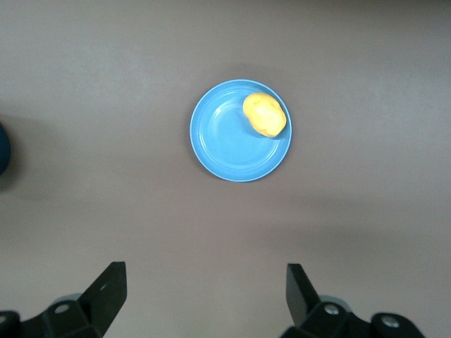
1. What's the forward offset of the yellow potato from the fingertips along the tool axis?
around 35.3 cm
2. How far forward until the jaws are level with the blue plate seen at (237, 154)?
around 39.8 cm
3. Camera frame question: should the TCP go up or down to point at the blue plate seen at (237, 154)?
up
4. sideways offset the yellow potato vs gripper
8.4 cm right
5. Vertical misalignment, gripper frame, to the yellow potato: how much and which way?
12.2 cm up
